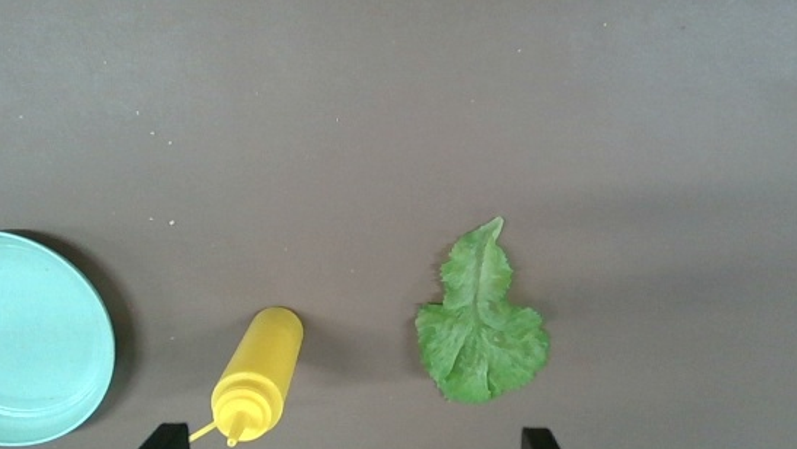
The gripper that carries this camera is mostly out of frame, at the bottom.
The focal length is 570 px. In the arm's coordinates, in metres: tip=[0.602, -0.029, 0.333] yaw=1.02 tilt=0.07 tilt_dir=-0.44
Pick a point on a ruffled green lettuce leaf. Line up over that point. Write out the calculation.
Ruffled green lettuce leaf: pixel (481, 327)
Going straight down, the gripper lands at: (378, 233)
Error right in the picture ≈ 0.089 m
Error up in the picture ≈ -0.084 m
Picture right, in the arm's axes = (cos(yaw), sin(yaw)) = (cos(1.02), sin(1.02)) = (0.523, 0.852)
Picture up, in the arm's axes = (-sin(yaw), cos(yaw)) = (-0.852, 0.523)
Move = error right × picture right + error up × picture up = 0.089 × (0.523, 0.852) + (-0.084) × (-0.852, 0.523) = (0.118, 0.032) m
Target = tip + move = (0.602, -0.029) + (0.118, 0.032) = (0.720, 0.003) m
Length of the move = √(0.118² + 0.032²) = 0.122 m
Lined up before moving (within 0.02 m)? 0.122 ≥ 0.02, so no
